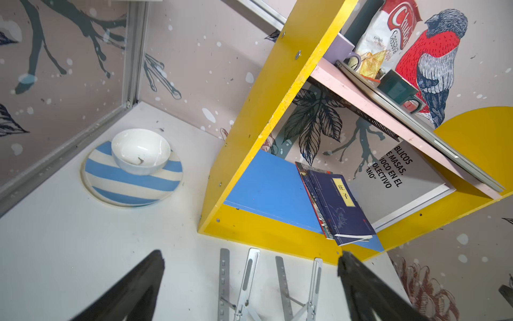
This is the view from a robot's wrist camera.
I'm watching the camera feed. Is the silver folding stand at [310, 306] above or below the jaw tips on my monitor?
The silver folding stand at [310, 306] appears below the jaw tips in the frame.
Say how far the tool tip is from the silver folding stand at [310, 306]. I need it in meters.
0.364 m, roughly.
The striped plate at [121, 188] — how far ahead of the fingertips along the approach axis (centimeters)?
Roughly 26.6 cm.
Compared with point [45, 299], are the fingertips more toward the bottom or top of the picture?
The fingertips are closer to the top edge than point [45, 299].
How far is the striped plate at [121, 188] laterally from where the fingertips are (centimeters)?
From here, 29.3 cm left.
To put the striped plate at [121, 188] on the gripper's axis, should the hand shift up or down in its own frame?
It's down in the gripper's frame.
